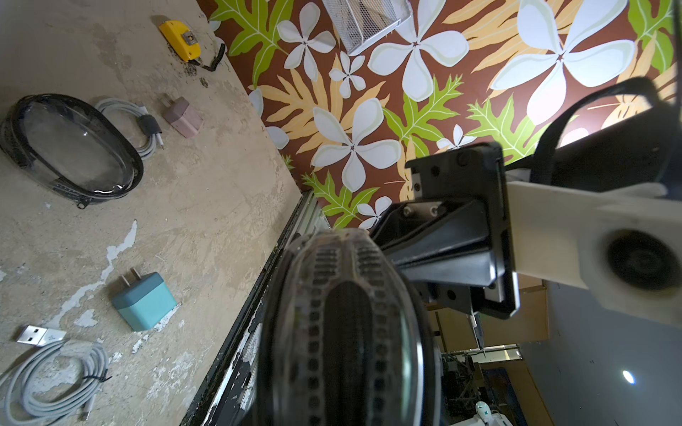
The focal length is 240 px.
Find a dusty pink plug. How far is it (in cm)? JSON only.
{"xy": [183, 116], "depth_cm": 37.2}
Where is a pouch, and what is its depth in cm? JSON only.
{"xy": [77, 148], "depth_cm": 26.4}
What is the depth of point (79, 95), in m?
0.279
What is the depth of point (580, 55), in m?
0.524
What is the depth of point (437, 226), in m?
0.123
